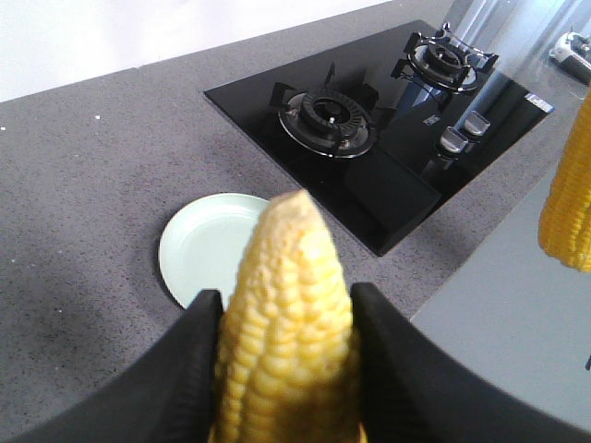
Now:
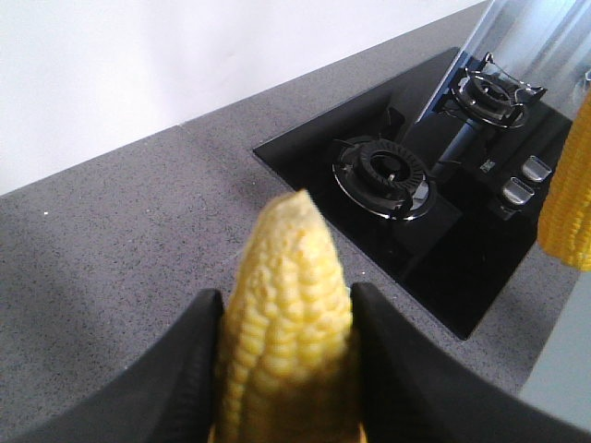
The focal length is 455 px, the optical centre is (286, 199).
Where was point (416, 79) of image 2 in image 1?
[375, 44]
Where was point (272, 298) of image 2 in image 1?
moved
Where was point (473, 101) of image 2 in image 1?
[427, 65]
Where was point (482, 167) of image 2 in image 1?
[426, 121]
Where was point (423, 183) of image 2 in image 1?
[362, 127]
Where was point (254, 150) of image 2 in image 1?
[205, 93]
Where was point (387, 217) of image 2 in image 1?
[328, 156]
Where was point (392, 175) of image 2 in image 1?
[333, 118]
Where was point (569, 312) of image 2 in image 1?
[488, 243]
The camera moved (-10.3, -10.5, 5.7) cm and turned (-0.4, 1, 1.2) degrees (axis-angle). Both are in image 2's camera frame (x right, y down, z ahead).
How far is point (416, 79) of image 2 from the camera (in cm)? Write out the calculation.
Same point in image 1: (375, 44)
Lens distortion: small
With the camera's turn undone = (375, 44) rotated by (0.4, -1, -1.2) degrees = (364, 39)
Shift in x = 364 − 416 = -52 px
Pixels from centre = 364 − 286 = 78 px
Depth = (focal length × move right − pixels from centre × move ahead) ÷ shift = (455 × (-10.3) − 78 × 5.7) ÷ (-52) = (-4686.5 − 444.6) ÷ (-52) = -5131.1 ÷ (-52) = 98.7 cm
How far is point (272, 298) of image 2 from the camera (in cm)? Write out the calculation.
Same point in image 1: it moved, so can't triangulate
Estimated depth ≈ 9.9 cm
